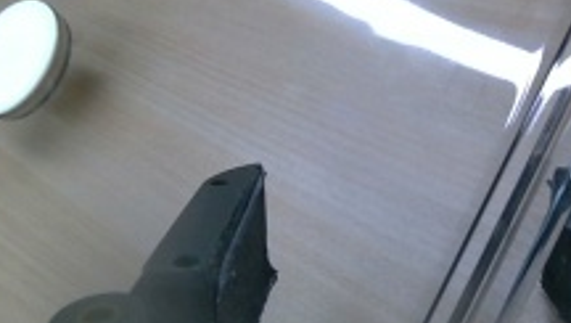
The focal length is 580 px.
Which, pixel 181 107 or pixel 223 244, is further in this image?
pixel 181 107

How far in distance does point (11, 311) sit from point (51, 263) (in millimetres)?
15

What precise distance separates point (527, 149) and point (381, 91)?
0.038 metres

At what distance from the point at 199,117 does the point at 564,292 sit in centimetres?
10.4

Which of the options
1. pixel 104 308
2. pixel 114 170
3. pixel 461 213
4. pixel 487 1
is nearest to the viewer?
pixel 104 308

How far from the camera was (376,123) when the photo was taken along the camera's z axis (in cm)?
13.6

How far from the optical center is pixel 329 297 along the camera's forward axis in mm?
121

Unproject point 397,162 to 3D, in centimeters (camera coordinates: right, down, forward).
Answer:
(2.6, 0.0, 12.9)

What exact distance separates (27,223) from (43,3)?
6.5 cm

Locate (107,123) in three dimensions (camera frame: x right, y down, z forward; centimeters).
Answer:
(-5.1, -1.1, 17.5)

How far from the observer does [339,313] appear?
0.119m

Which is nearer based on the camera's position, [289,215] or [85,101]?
[289,215]

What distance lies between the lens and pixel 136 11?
0.193 meters

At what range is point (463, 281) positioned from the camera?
0.363ft

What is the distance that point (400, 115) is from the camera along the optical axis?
134mm

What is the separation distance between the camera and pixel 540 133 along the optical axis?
117 millimetres

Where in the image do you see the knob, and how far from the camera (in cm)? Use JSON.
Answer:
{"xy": [19, 59], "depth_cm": 17.7}

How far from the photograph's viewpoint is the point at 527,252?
108 mm
